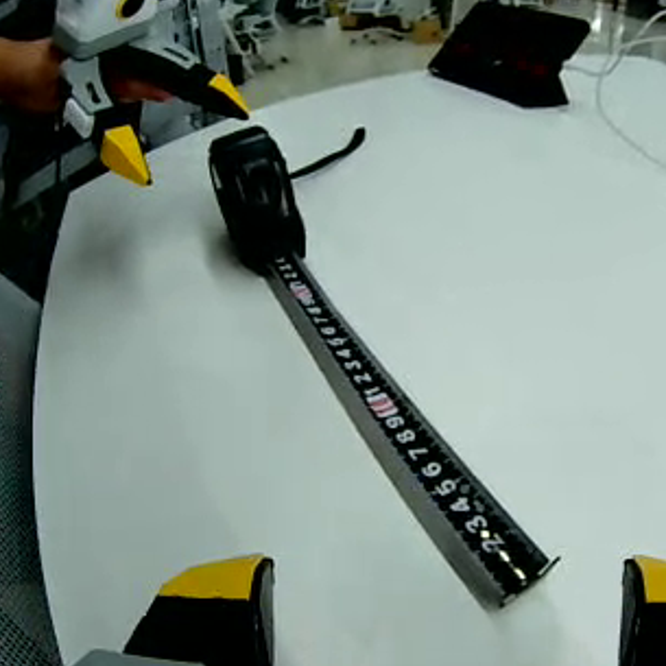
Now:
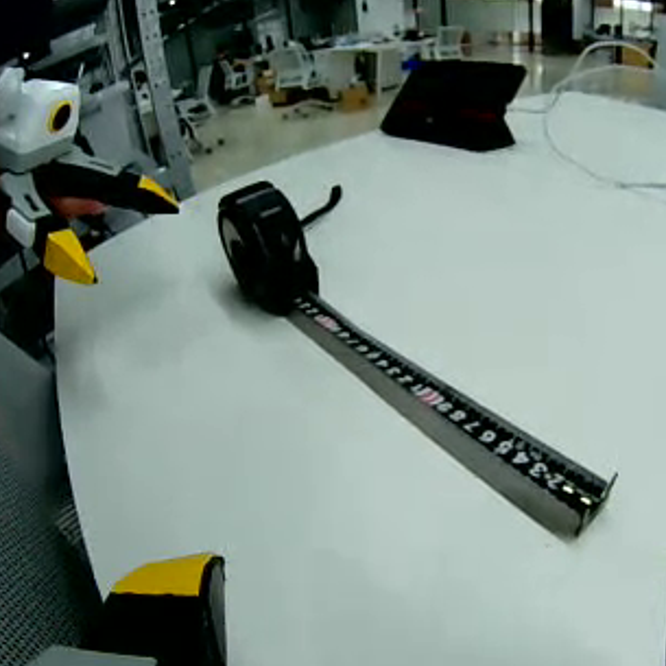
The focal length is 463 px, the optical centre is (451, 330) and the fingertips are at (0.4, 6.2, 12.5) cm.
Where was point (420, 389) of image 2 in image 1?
[375, 394]
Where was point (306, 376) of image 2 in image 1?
[270, 351]
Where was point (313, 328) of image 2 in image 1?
[286, 296]
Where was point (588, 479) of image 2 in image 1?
[529, 549]
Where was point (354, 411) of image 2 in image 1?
[308, 403]
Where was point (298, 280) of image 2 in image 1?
[285, 237]
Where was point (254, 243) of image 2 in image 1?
[235, 195]
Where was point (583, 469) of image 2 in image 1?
[525, 536]
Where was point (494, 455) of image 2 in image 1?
[431, 496]
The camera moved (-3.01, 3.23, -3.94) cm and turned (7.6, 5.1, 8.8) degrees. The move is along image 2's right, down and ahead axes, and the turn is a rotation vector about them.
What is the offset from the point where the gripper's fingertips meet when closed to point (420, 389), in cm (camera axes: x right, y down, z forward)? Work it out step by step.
Match in image 1: (375, 394)
Lens distortion: small
Without the rotation = (375, 394) rotated by (-7.6, -5.1, -8.8) degrees = (345, 475)
Parallax in y = 475 - 389 = 86 px
Pixels from centre = 475 - 330 = 145 px
Depth = (focal length × move down - pixels from centre × move ahead) / parallax = (463 × 3.23 - 145 × (-3.94)) / 86 = (1495.49 - (-571.3)) / 86 = 2066.79 / 86 = 24.0 cm
Right of the camera = (x - centre x) × depth / focal length = (420 - 451) × 24.0 / 463 = -1.6 cm
Down from the camera = (y - centre y) × depth / focal length = (389 - 330) × 24.0 / 463 = 3.1 cm
Offset = (right, down, depth) - fingertips = (-1.6, 3.1, 24.0) - (0.4, 6.2, 12.5) = (-2.0, -3.1, 11.5) cm
Between the fingers? no
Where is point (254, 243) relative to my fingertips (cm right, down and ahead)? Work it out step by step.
Match in image 1: (235, 195)
Lens distortion: too large to triangulate
Depth ≈ 29.4 cm
Right of the camera ≈ -13.6 cm
Down from the camera ≈ -6.0 cm
Offset = (right, down, depth) - fingertips = (-13.6, -6.0, 29.4) - (0.4, 6.2, 12.5) = (-14.0, -12.2, 16.9) cm
Between the fingers? no
